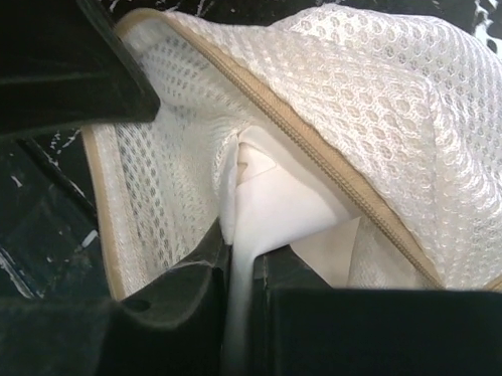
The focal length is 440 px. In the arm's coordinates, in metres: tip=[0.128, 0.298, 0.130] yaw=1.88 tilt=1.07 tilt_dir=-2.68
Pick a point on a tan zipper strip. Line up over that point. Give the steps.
Tan zipper strip: pixel (323, 154)
Where the gripper would land: (304, 237)
Error right in the picture: about 0.030 m
Error up in the picture: about 0.018 m
Picture right, in the arm's axes = (cos(yaw), sin(yaw)) = (cos(1.88), sin(1.88)) = (-0.304, 0.953)
Picture up, in the arm's axes = (-sin(yaw), cos(yaw)) = (-0.953, -0.304)
Move = error right * picture right + error up * picture up = 0.030 * (-0.304, 0.953) + 0.018 * (-0.953, -0.304) = (-0.026, 0.023) m
New position = tip + move = (0.128, 0.298) + (-0.026, 0.023) = (0.102, 0.321) m
Distance to move = sqrt((-0.026)^2 + 0.023^2) = 0.035 m
Lined up before the move (within 0.02 m)? 0.035 >= 0.02, so no
